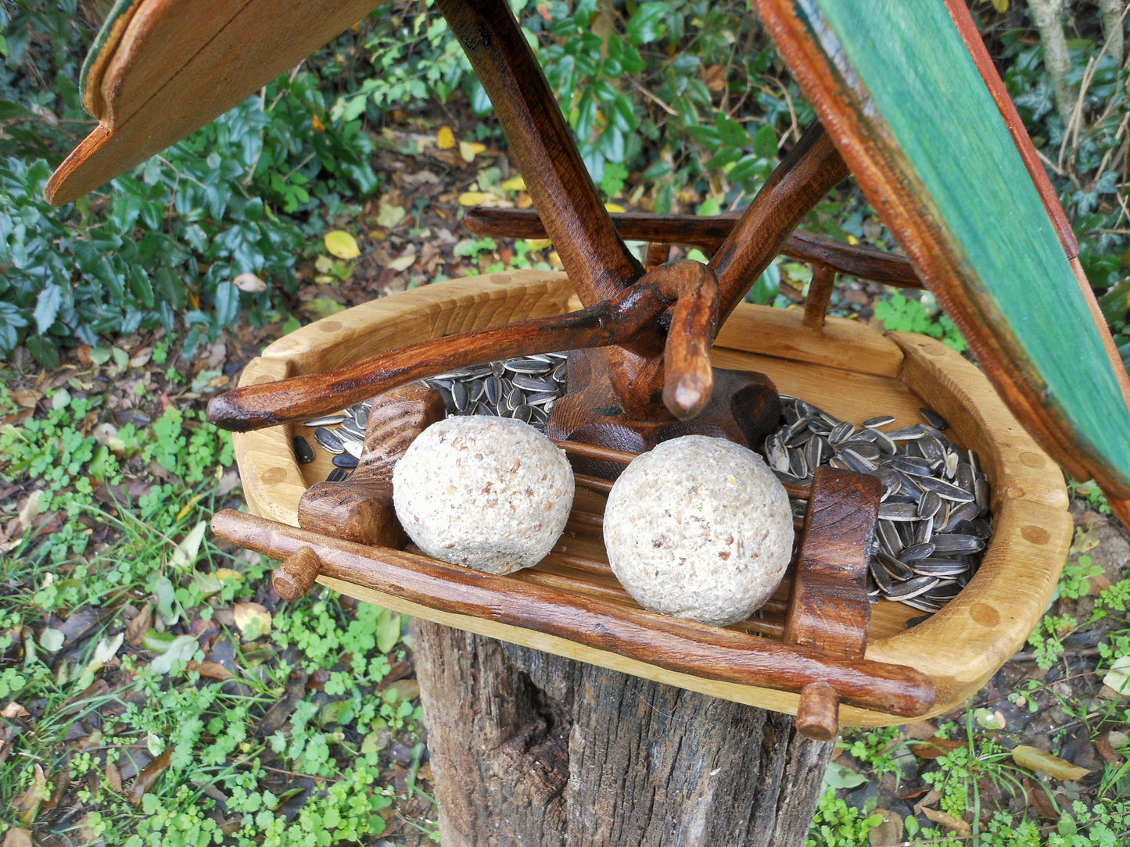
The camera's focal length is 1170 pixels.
What's the 3D distance the yellow leaf at (1046, 763) to the wooden dowel at (590, 623) in cm?
45.6
How far does the camera sit from the wooden dowel at (590, 623) in cm?
36.5
The surface at (1114, 151) is how far from the camera in cm?
85.1
Tell me: the surface at (116, 509) or the yellow leaf at (1046, 763), which is nearer the camera?
yellow leaf at (1046, 763)
Now determine: the surface at (159, 9) or the surface at (81, 381), which is farther from the camera?
surface at (81, 381)
Roughly how far is the surface at (1114, 151) from the surface at (159, 9) in the actual scene in cm?
75.3
Find the real distance, not the image one, between the surface at (116, 509) and the surface at (81, 381). In cm, please.
12.0
